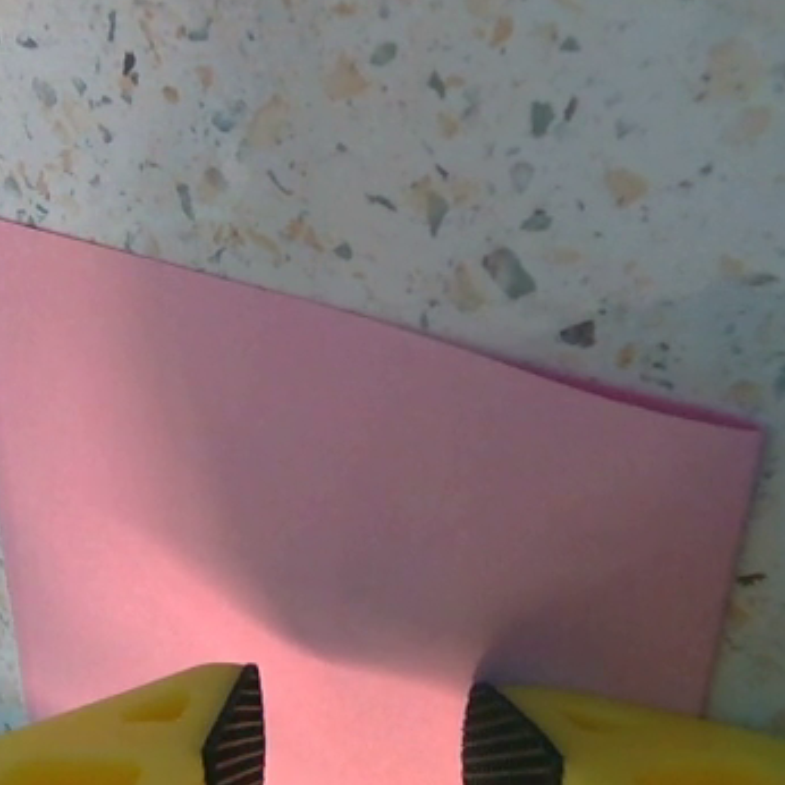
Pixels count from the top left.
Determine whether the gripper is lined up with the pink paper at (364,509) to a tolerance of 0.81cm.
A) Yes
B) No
B
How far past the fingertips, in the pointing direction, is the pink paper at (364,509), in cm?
0.7cm
